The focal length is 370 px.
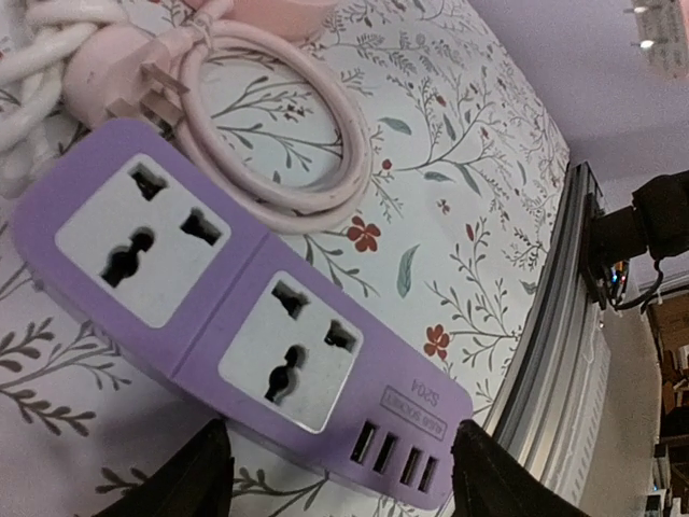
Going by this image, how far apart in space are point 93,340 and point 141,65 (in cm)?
8.3

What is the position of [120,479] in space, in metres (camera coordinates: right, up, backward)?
(-0.064, -0.066, -0.079)

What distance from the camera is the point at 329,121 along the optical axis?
175 millimetres

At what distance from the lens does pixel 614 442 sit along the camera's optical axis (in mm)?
295

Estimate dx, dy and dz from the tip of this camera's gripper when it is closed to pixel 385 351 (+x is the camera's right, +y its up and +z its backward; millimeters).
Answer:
(14, 22, -18)

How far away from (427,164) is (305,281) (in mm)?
141

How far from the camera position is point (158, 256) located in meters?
0.08

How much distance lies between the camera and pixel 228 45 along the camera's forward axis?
140 millimetres

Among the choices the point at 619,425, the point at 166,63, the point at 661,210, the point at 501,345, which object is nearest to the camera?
the point at 166,63

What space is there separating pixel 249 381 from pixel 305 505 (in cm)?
6.5

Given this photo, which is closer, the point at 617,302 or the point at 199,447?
the point at 199,447

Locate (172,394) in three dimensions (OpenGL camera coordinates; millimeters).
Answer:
(-51, -43, -98)

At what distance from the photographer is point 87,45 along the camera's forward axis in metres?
0.08

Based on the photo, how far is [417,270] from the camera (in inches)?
7.00

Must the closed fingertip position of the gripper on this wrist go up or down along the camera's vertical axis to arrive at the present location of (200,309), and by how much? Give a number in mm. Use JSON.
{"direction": "up", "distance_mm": 39}

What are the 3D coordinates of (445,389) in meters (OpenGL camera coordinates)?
(0.037, -0.048, -0.120)

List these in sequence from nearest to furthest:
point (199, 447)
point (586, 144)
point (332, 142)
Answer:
point (199, 447) → point (332, 142) → point (586, 144)

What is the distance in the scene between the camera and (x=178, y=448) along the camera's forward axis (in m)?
0.09

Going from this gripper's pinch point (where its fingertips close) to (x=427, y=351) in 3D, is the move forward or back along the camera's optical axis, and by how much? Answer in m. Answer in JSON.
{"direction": "forward", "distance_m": 0.073}

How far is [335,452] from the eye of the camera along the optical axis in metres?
0.09

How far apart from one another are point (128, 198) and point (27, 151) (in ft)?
0.19

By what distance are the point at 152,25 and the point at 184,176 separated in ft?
0.34

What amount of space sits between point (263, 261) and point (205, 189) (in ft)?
0.08

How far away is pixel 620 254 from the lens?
1.160ft

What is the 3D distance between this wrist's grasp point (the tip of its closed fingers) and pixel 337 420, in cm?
0.7

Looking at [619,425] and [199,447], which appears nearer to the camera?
[199,447]

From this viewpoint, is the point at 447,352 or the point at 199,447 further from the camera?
the point at 447,352
